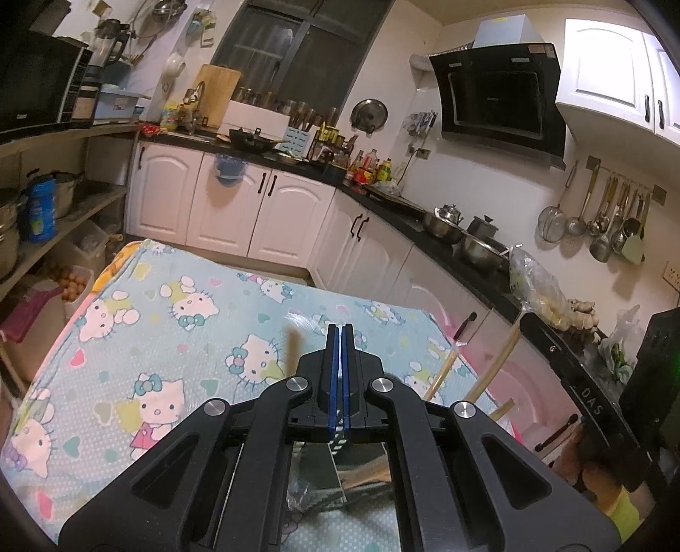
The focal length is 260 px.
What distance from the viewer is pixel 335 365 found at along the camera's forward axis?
0.09 m

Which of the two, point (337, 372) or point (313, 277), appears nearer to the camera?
point (337, 372)

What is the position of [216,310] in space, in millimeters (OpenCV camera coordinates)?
(-208, 67, 406)

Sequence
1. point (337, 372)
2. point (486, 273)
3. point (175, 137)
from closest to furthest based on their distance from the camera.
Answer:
point (337, 372) → point (486, 273) → point (175, 137)

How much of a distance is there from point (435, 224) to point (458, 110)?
963mm

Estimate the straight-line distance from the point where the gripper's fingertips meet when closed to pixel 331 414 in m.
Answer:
0.06

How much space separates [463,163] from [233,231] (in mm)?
1460

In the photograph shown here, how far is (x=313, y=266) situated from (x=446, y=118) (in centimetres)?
131.0

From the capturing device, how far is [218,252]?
151.9cm

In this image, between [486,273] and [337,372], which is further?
[486,273]

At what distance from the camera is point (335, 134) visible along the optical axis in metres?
1.82

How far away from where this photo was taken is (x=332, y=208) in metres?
1.55

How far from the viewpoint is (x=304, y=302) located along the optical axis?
0.54 meters

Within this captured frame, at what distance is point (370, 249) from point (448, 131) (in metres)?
0.99

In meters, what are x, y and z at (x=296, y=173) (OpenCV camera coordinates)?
(-0.248, -0.565, 1.439)

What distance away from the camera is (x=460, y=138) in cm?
134.3

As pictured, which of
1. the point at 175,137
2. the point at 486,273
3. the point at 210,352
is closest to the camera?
the point at 210,352

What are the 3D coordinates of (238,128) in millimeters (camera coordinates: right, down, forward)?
(-739, -1045, 1615)

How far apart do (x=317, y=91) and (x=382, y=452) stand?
2.23 m

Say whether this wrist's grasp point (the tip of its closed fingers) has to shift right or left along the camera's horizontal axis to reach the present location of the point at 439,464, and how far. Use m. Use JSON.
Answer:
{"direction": "right", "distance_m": 0.024}

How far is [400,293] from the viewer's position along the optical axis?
91.9cm

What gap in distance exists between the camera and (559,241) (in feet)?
2.72

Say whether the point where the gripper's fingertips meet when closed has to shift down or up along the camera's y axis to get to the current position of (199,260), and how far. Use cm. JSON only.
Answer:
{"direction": "up", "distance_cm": 5.7}

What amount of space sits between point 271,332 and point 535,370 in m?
0.57

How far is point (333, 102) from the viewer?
1.80 metres

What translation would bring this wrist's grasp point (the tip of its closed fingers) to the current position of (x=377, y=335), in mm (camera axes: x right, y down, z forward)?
(78, 99, 399)

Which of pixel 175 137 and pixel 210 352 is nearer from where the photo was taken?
pixel 210 352
